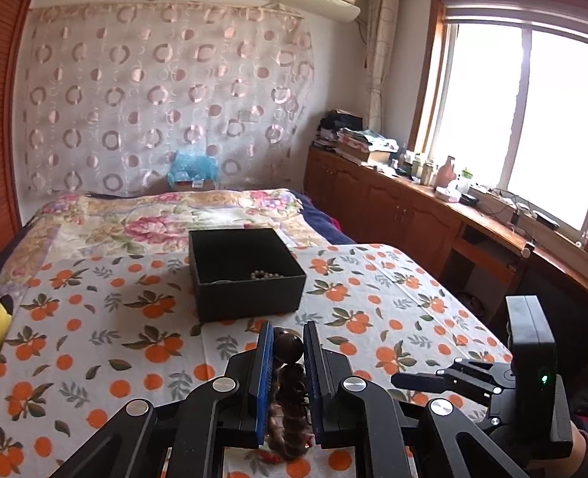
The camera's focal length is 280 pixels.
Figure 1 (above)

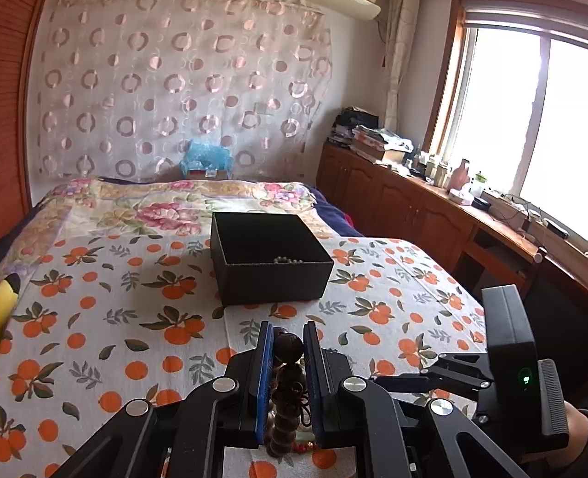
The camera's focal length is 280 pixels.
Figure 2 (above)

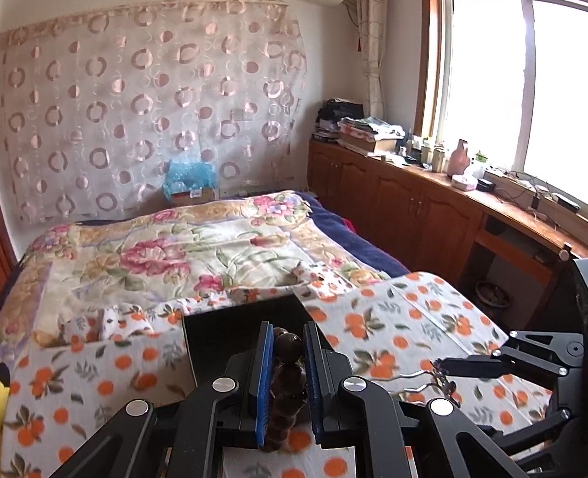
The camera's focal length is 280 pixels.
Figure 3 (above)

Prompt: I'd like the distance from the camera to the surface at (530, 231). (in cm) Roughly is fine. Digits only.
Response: 89

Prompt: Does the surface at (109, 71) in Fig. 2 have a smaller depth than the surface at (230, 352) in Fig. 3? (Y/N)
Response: N.

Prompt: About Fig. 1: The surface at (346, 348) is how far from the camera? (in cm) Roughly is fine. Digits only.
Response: 31

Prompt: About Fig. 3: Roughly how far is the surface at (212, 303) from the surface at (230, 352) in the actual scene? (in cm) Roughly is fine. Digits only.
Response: 49

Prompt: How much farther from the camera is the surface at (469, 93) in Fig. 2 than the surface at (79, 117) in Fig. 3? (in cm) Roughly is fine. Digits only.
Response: 30

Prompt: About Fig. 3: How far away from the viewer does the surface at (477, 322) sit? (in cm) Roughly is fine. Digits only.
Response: 36

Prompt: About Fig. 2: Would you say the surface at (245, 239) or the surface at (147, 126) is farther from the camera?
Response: surface at (147, 126)

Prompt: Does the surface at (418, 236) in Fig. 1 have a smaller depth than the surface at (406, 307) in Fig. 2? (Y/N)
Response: N.

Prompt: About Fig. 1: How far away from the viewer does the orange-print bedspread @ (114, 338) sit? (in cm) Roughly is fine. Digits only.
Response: 25

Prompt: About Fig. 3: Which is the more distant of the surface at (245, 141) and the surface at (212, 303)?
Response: surface at (245, 141)

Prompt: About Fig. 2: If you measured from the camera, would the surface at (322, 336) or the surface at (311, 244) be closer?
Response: surface at (322, 336)

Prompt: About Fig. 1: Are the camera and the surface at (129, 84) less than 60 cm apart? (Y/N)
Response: N.

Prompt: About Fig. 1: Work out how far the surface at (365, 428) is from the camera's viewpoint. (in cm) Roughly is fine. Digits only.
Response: 6

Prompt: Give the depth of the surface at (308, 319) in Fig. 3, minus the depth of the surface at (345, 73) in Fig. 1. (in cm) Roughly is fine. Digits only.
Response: -190

